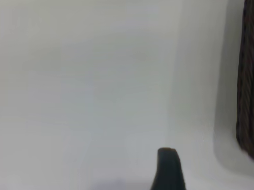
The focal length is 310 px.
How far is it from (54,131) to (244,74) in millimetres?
272

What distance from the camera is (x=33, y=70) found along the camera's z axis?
19.31 inches

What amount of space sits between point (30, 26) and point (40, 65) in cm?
7.3

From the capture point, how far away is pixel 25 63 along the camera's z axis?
1.625 ft

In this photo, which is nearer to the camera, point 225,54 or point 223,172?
point 223,172

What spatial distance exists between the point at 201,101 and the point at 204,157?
0.271 ft

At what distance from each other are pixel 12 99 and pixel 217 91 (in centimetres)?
30.8

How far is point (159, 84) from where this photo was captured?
46.9 centimetres

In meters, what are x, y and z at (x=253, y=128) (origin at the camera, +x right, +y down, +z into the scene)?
(0.139, 0.037, 0.344)

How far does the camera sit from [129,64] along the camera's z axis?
482 millimetres

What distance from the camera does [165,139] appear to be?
443 millimetres

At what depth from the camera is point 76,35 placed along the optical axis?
1.651 feet

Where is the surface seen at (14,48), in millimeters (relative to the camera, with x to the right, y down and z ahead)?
(-180, -74, 504)

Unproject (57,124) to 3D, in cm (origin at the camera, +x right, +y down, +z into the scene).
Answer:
(-10.2, 4.4, 46.1)

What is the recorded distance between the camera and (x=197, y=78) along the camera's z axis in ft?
1.53

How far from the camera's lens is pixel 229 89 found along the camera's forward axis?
1.505 feet

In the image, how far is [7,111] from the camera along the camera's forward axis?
47.3cm

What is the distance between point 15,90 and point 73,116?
0.332 ft

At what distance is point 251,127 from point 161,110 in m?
0.14

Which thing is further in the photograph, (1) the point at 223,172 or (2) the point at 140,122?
(2) the point at 140,122

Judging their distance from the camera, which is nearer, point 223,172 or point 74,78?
point 223,172
